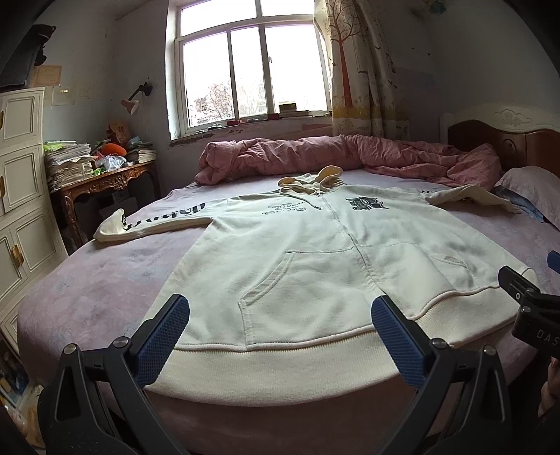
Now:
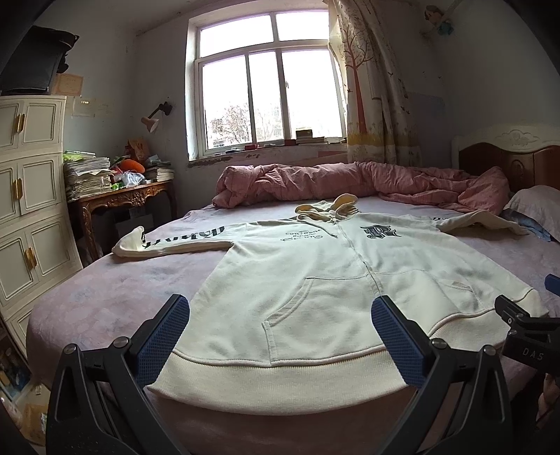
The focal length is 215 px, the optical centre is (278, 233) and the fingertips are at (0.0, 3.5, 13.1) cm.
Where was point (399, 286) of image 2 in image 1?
[388, 260]
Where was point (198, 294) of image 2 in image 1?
[174, 273]
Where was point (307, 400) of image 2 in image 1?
[285, 389]
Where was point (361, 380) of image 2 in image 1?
[346, 367]
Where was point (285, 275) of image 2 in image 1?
[265, 249]
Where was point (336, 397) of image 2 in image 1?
[318, 387]
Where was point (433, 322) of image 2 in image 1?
[425, 299]
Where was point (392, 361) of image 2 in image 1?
[382, 347]
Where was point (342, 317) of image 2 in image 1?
[326, 293]
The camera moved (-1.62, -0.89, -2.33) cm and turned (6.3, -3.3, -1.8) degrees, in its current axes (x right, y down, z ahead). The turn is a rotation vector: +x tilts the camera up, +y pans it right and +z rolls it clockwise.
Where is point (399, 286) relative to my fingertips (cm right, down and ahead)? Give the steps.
Match in image 1: (388, 260)
Lens distortion: too large to triangulate
Depth ≈ 30.3 cm
Right of the camera ≈ 19.8 cm
Down from the camera ≈ 8.7 cm
From the fingertips = (right, down, depth) − fingertips = (19.8, 8.7, 30.3) − (0.0, 3.5, 13.1) = (19.8, 5.2, 17.2) cm
If I closed now, would that point be between the fingertips? no
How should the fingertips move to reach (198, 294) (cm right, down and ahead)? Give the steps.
Match in image 1: (174, 273)
Lens distortion: too large to triangulate
Depth ≈ 32.3 cm
Right of the camera ≈ -12.9 cm
Down from the camera ≈ 9.8 cm
From the fingertips = (right, down, depth) − fingertips = (-12.9, 9.8, 32.3) − (0.0, 3.5, 13.1) = (-12.9, 6.3, 19.2) cm
If I closed now, would that point be between the fingertips? no
